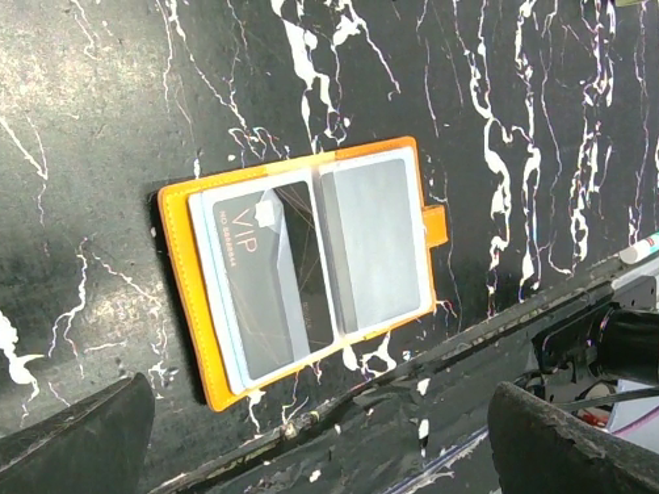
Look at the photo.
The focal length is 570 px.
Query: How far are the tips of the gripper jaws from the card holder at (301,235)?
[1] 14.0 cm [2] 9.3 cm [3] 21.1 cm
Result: [1]
